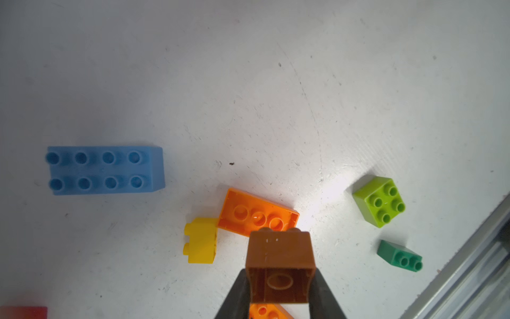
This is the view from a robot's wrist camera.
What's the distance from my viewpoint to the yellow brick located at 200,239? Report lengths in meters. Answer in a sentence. From the lens, the yellow brick located at 200,239 is about 0.146 meters away.
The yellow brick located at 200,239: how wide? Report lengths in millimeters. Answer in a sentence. The breadth of the yellow brick located at 200,239 is about 22 millimeters.
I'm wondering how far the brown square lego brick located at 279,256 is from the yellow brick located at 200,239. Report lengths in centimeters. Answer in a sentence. Taking depth into account, the yellow brick located at 200,239 and the brown square lego brick located at 279,256 are 8.9 centimeters apart.
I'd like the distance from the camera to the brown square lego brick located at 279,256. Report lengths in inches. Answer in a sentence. The brown square lego brick located at 279,256 is at a depth of 3.3 inches.
